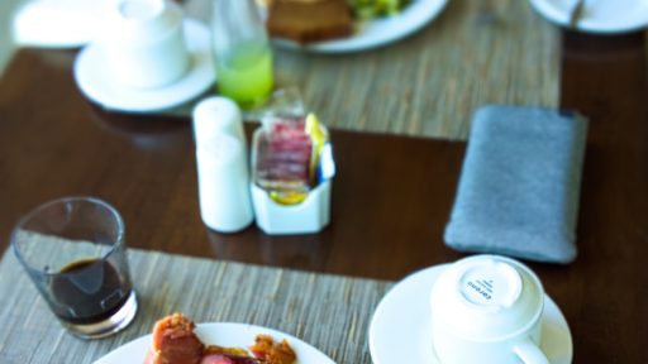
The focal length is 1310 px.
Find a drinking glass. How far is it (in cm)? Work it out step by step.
Position in the image: (79, 264)
Edge pixels: (47, 202), (114, 333)
Size in the image = √((114 − 47)² + (333 − 202)²) = 147 px
True size ≈ 11.3 cm
Depth = focal length × true size / size in the image = 1310 × 11.3 / 147 = 100.7 cm
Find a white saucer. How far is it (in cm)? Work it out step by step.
Position in the image: (153, 96)
Edge pixels: (79, 87), (213, 66)
Size in the image = √((213 − 79)² + (87 − 66)²) = 136 px
True size ≈ 12.3 cm
Depth = focal length × true size / size in the image = 1310 × 12.3 / 136 = 118.5 cm
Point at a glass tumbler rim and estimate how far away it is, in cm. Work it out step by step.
Position in the image: (66, 201)
Edge pixels: (12, 244), (123, 221)
Size in the image = √((123 − 12)² + (244 − 221)²) = 113 px
True size ≈ 8.4 cm
Depth = focal length × true size / size in the image = 1310 × 8.4 / 113 = 97.4 cm
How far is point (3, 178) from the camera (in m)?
1.117
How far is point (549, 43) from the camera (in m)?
1.240
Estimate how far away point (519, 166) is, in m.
1.064
